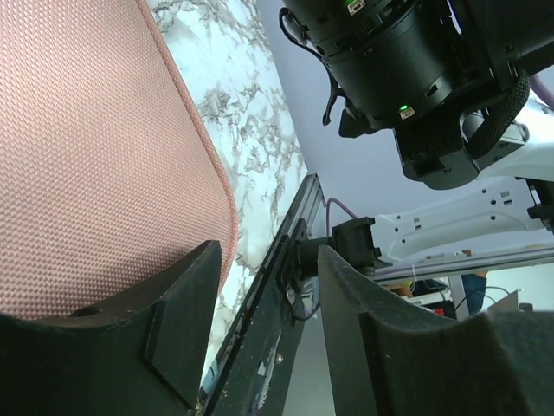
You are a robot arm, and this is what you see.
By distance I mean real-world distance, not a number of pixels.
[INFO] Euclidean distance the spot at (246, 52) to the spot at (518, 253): 0.733 m
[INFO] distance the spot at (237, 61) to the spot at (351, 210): 0.469 m
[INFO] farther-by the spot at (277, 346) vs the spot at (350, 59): 0.273 m
